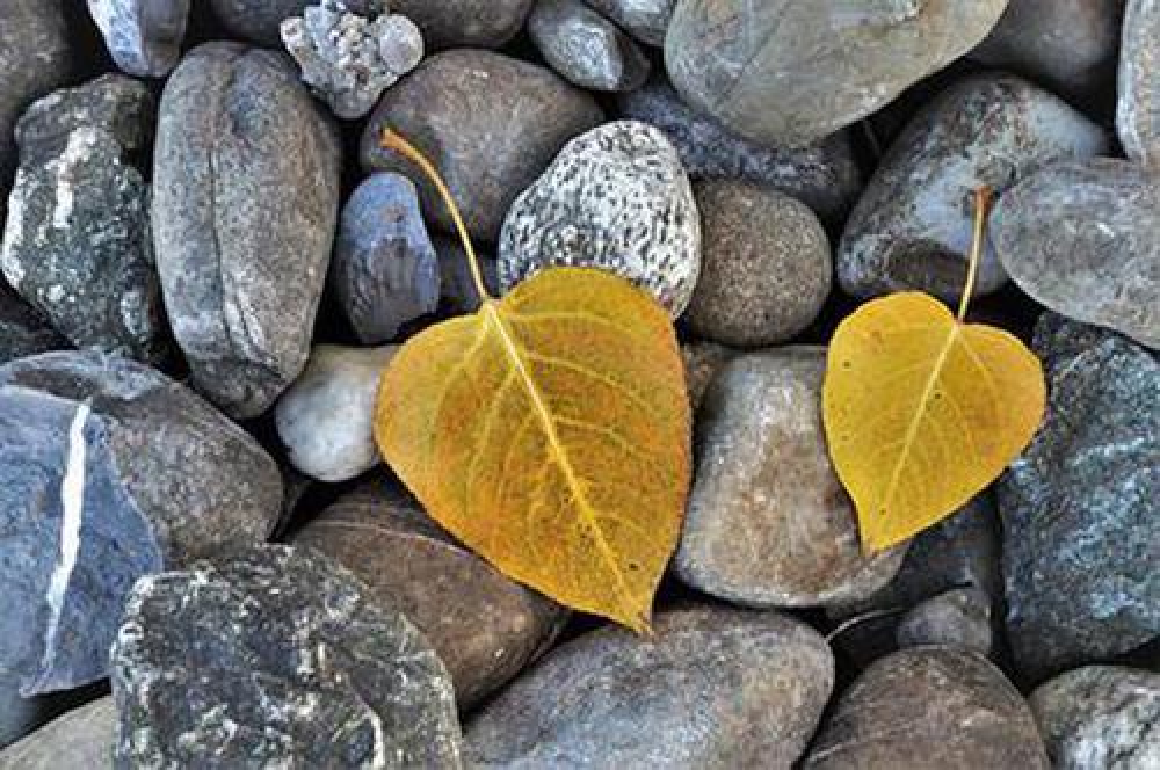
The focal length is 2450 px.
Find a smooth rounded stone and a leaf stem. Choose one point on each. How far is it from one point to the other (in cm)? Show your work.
Smooth rounded stone: pixel (242, 219), depth ≈ 45.4 cm
Leaf stem: pixel (446, 198), depth ≈ 47.2 cm
Offset in the image plane ≈ 3.7 cm
Depth offset = 47.2 - 45.4 = 1.8 cm
Total distance = √(offset in the image plane² + depth offset²) = √(3.7² + 1.8²) = 4.1 cm
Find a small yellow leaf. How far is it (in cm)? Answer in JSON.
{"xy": [548, 437], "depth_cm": 45.0}
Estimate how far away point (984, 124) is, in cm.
48.1
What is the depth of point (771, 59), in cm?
46.0
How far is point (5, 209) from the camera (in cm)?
48.3
